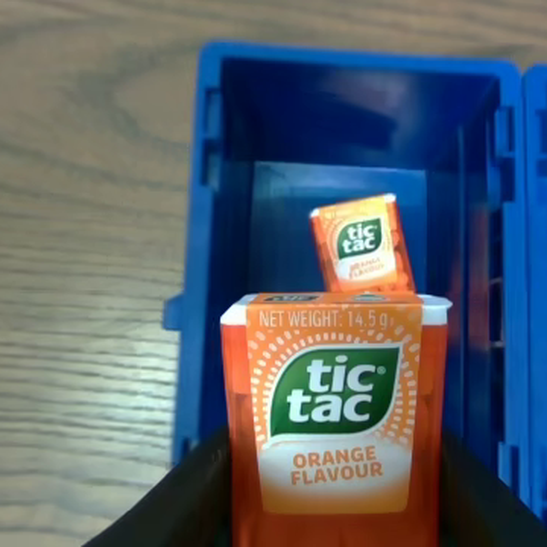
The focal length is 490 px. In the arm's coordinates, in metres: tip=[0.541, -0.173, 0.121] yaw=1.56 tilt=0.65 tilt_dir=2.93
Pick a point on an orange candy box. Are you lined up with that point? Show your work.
Orange candy box: pixel (336, 418)
Where the gripper would land if lowered vertically: (326, 457)
Gap right in the image ≈ 0.000 m
Gap up in the image ≈ 0.009 m
Image right, in the arm's axes = (cos(yaw), sin(yaw)) = (cos(1.56), sin(1.56)) = (0.011, 1.000)
Image up, in the arm's axes = (-sin(yaw), cos(yaw)) = (-1.000, 0.011)
Move = gap right · image right + gap up · image up = 0.000 · (0.011, 1.000) + 0.009 · (-1.000, 0.011) = (-0.009, 0.000) m
Target = tip + move = (0.541, -0.173) + (-0.009, 0.000) = (0.532, -0.173) m
Distance to move = √((-0.009)² + 0.000²) = 0.009 m
Lined up (within 0.02 m)? 0.009 < 0.02, so yes
